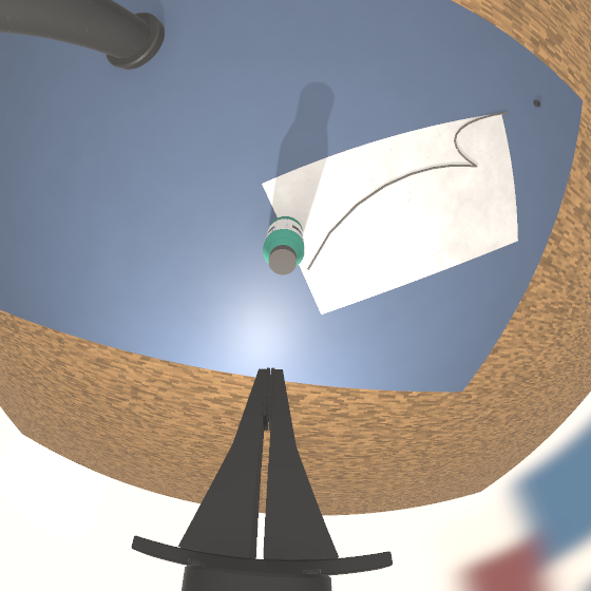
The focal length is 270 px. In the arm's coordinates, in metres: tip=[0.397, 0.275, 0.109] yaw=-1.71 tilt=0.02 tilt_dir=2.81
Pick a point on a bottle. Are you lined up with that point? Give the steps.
Bottle: pixel (284, 245)
Spot straight below the gripper: (282, 261)
Offset right in the image ≈ 0.002 m
Offset up in the image ≈ 0.013 m
Image right, in the arm's axes = (cos(yaw), sin(yaw)) = (cos(-1.71), sin(-1.71)) = (-0.139, -0.990)
Image up, in the arm's axes = (-sin(yaw), cos(yaw)) = (0.990, -0.139)
Move = offset right × image right + offset up × image up = 0.002 × (-0.139, -0.990) + 0.013 × (0.990, -0.139) = (0.013, -0.004) m
Goal = tip + move = (0.397, 0.275) + (0.013, -0.004) = (0.410, 0.271) m
Distance to move = √(0.013² + (-0.004)²) = 0.014 m
Lined up (within 0.02 m)? 0.014 < 0.02, so yes
